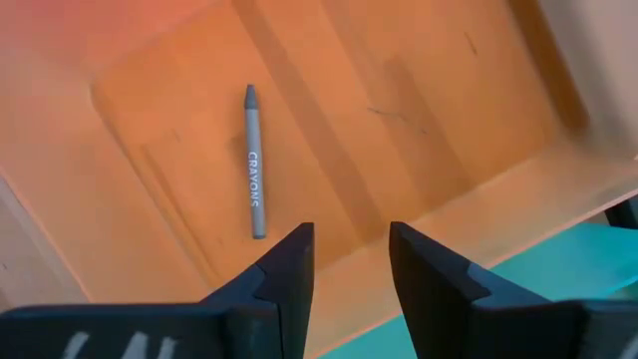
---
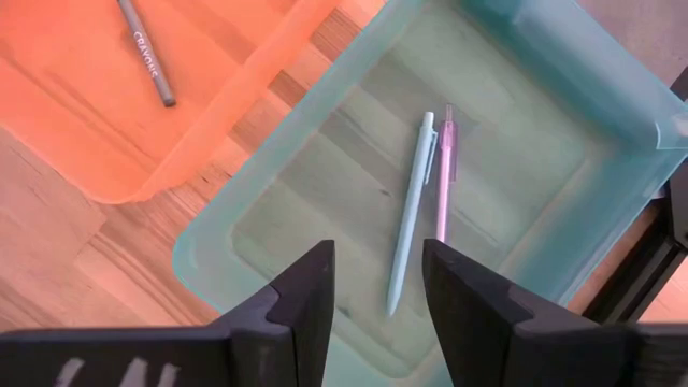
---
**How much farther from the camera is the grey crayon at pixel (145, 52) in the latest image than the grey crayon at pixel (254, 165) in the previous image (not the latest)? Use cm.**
4.6 centimeters

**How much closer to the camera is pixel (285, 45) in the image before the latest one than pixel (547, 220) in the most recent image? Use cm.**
7.7 centimeters

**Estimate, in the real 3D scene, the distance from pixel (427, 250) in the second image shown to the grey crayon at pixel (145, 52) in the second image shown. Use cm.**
Approximately 23.5 centimeters

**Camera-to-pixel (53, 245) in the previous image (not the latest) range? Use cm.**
Approximately 19.9 centimeters

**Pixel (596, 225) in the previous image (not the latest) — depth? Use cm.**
Approximately 18.9 centimeters

